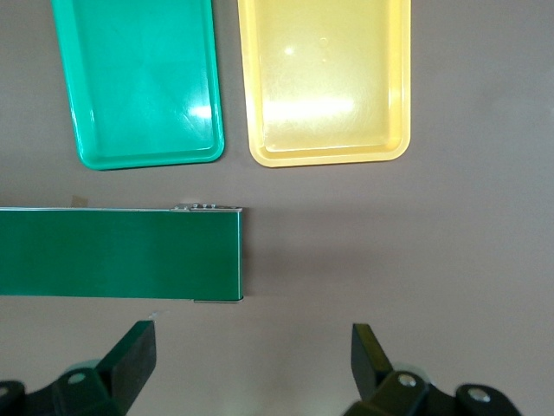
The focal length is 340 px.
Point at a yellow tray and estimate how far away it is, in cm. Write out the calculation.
Position in the image: (325, 62)
Edges: (245, 83), (409, 83)
Size in the image = 409 - 245 = 164 px
True size: about 26.5 cm
Depth = focal length * true size / size in the image = 340 * 26.5 / 164 = 54.9 cm
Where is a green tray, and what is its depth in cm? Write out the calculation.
Position in the image: (139, 56)
Edges: (67, 86), (216, 72)
Size in the image = sqrt((216 - 67)^2 + (86 - 72)^2) = 150 px
True size: about 25.1 cm
Depth = focal length * true size / size in the image = 340 * 25.1 / 150 = 56.9 cm
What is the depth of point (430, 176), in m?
0.577
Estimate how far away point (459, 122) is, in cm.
56.0
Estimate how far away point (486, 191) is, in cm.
57.9
